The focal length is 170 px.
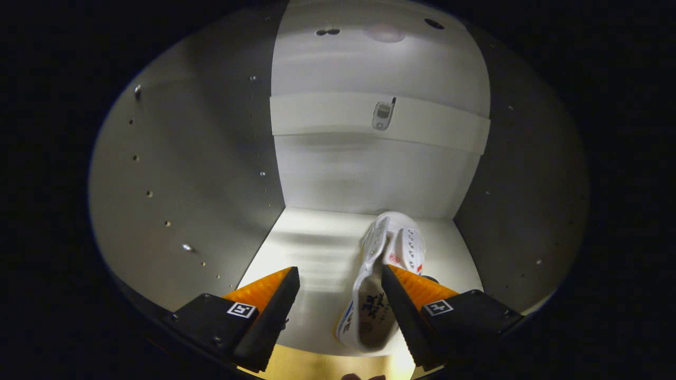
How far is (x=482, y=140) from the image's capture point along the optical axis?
0.194 metres

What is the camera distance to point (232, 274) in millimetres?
166

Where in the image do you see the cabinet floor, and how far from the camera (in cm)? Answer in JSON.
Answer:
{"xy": [311, 248], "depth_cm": 25.4}

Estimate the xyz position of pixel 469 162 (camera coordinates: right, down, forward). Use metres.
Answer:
(0.210, -0.065, 0.224)

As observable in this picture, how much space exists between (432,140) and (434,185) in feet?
0.293

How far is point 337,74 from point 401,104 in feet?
0.327

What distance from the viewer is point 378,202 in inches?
11.90

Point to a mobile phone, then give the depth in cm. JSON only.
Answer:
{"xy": [383, 115], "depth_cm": 20.8}

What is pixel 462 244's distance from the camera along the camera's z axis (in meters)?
0.242

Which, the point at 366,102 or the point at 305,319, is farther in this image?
the point at 366,102

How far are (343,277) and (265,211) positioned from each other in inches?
6.56

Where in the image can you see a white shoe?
(388,253)

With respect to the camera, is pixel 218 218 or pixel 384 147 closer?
pixel 218 218

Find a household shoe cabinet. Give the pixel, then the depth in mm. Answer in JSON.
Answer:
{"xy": [380, 174], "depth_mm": 267}

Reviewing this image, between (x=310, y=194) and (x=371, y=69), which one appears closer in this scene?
(x=371, y=69)

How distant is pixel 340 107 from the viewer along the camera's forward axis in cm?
20.9

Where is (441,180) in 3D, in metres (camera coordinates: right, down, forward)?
(0.167, -0.031, 0.256)

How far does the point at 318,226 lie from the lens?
0.976 ft

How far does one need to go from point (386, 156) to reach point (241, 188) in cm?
20.8

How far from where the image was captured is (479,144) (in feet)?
0.655

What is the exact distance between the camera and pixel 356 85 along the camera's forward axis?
186mm
